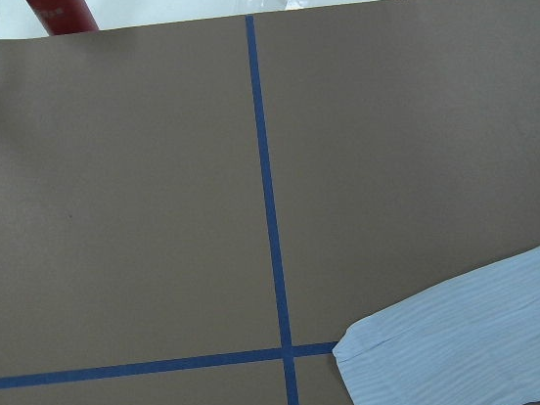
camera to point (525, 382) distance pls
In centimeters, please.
41.0 cm.

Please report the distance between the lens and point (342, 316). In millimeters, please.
435 mm.

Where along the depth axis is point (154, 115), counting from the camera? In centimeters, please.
51.6 cm.

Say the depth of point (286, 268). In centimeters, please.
45.2 cm.

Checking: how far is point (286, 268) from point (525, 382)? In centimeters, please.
23.8 cm.

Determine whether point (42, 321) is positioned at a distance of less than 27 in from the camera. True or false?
True.

